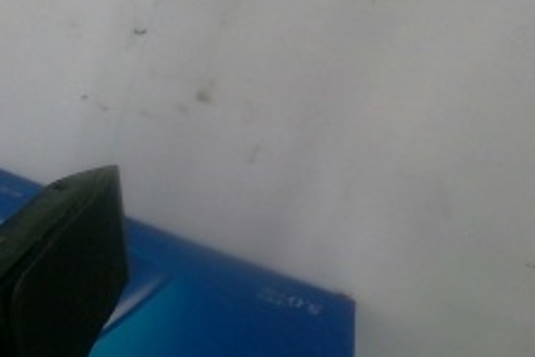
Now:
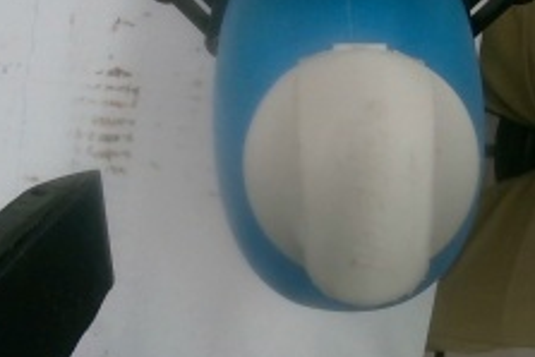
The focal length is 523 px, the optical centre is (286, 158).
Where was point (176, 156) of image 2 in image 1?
out of view
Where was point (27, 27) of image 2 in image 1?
out of view
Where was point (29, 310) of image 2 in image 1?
on the gripper
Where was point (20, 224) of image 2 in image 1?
on the gripper
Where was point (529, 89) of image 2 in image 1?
out of view
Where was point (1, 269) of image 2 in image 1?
on the gripper
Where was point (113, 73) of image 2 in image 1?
out of view
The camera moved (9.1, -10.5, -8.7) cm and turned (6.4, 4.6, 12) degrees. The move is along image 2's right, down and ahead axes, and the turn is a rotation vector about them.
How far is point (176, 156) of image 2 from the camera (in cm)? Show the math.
Same point in image 1: out of view, so can't triangulate
Estimated depth: about 35.6 cm
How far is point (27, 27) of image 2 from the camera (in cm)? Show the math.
Same point in image 1: out of view, so can't triangulate
Estimated depth: about 35.2 cm
